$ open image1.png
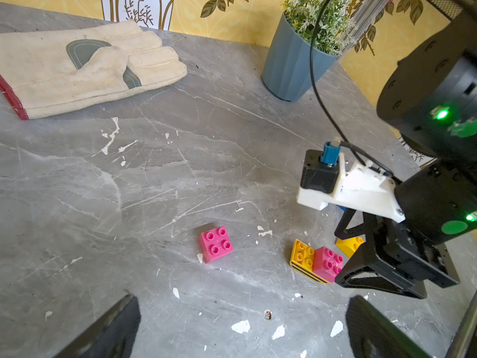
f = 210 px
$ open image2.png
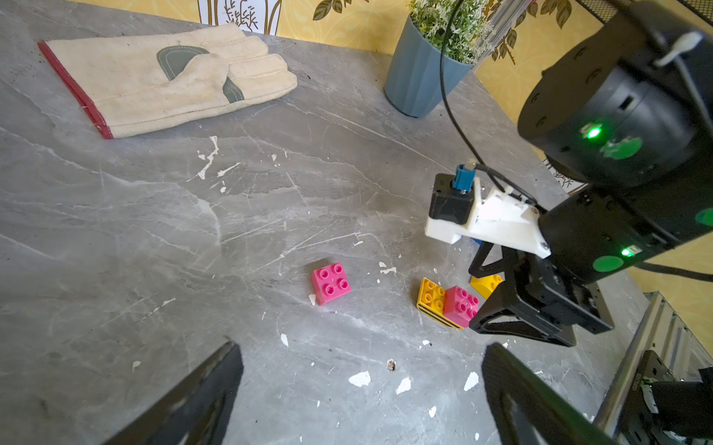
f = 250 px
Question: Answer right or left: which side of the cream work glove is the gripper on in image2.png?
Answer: right

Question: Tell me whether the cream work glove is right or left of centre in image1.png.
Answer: left

